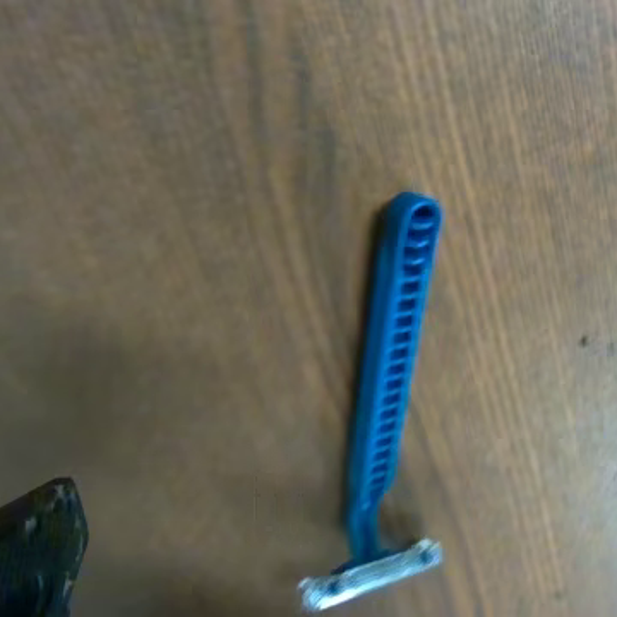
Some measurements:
Is the pointing axis of your fingers within 0.03 metres of the blue toothbrush at (377, 566)? Reply YES or NO. NO
what's the forward distance to the blue toothbrush at (377, 566) from the fingertips along the gripper's axis
(in m) Roughly is fine. Reply in plain English. The blue toothbrush at (377, 566): 0.04 metres.
